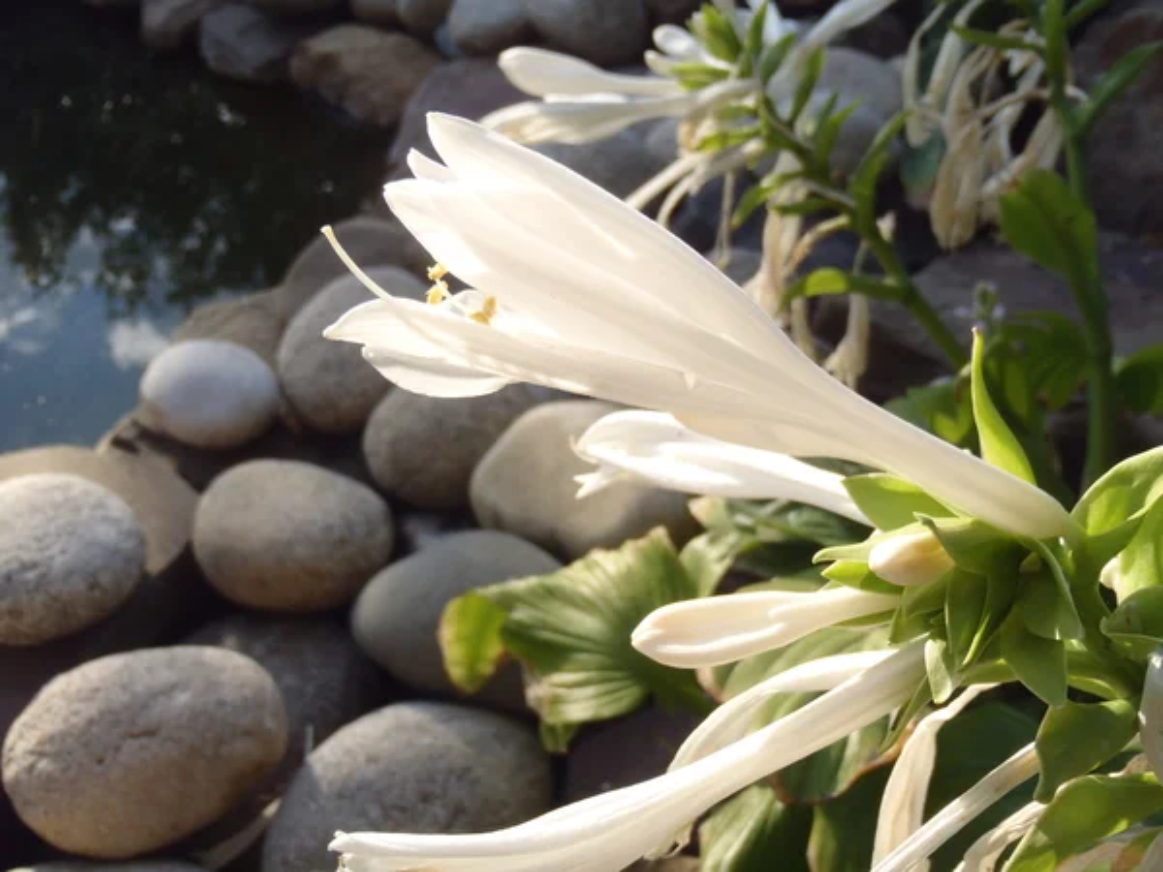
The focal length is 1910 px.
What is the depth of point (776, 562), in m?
0.604
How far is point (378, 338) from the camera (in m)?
0.284
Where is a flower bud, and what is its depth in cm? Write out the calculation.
Position in the image: (910, 559)
Edge pixels: (869, 560), (952, 559)
Span in pixels = √((952 - 869)² + (560 - 559)²) = 83 px
Actual span ≈ 1.2 cm
Distance = focal length · actual span / span in pixels = 1910 · 1.2 / 83 = 27.6 cm
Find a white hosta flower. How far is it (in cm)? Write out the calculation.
Position in the image: (628, 324)
Edge pixels: (390, 202), (1070, 522)
Span in pixels = √((1070 - 390)² + (522 - 202)²) = 752 px
Actual span ≈ 10.7 cm
Distance = focal length · actual span / span in pixels = 1910 · 10.7 / 752 = 27.2 cm
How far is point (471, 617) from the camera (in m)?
0.628
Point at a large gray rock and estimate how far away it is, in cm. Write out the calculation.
Position in the image: (559, 487)
Edge pixels: (483, 458), (691, 533)
Span in pixels = √((691 - 483)² + (533 - 458)²) = 221 px
Actual span ≈ 9.2 cm
Distance = focal length · actual span / span in pixels = 1910 · 9.2 / 221 = 79.5 cm
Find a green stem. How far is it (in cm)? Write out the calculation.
Position in the image: (1090, 316)
Edge pixels: (1059, 84), (1105, 467)
Span in pixels = √((1105 - 1059)² + (467 - 84)²) = 386 px
Actual span ≈ 10.7 cm
Distance = focal length · actual span / span in pixels = 1910 · 10.7 / 386 = 52.9 cm
